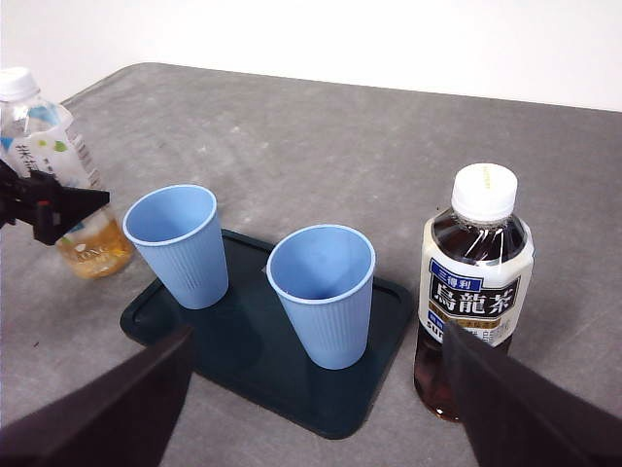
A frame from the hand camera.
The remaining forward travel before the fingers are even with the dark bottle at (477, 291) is 10.8cm.
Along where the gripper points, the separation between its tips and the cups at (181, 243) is 23.9cm.
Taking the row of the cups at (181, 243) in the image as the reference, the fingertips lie below it.
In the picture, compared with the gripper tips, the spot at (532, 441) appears lower.
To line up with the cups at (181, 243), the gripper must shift left.
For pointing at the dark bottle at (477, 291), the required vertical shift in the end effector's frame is down.
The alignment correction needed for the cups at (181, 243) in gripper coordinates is 11.7cm to the left and 7.2cm down.
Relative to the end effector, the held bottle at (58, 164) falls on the left.
